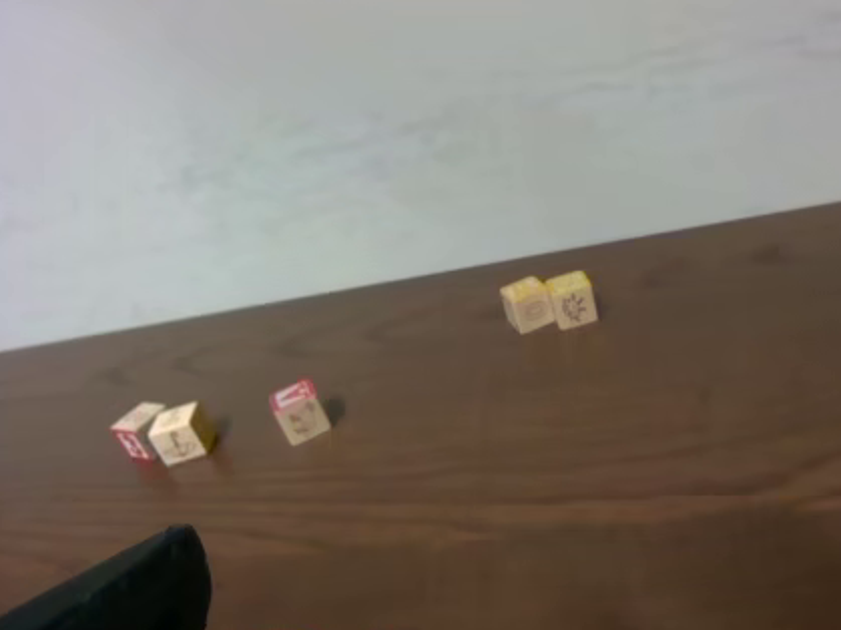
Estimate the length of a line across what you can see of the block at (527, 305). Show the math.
True size ≈ 3.9 cm
Endpoints: (519, 281), (535, 330)
Size in pixels = √((535 - 519)² + (330 - 281)²) = 52 px
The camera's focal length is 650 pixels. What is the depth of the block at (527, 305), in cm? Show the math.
Distance = focal length × true size / size in pixels = 650 × 3.9 / 52 = 48.8 cm
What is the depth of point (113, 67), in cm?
57.4
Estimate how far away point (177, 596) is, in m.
0.090
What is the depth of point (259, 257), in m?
0.652
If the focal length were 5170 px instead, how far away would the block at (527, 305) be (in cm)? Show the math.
Distance = focal length × true size / size in pixels = 5170 × 3.9 / 52 = 387.8 cm
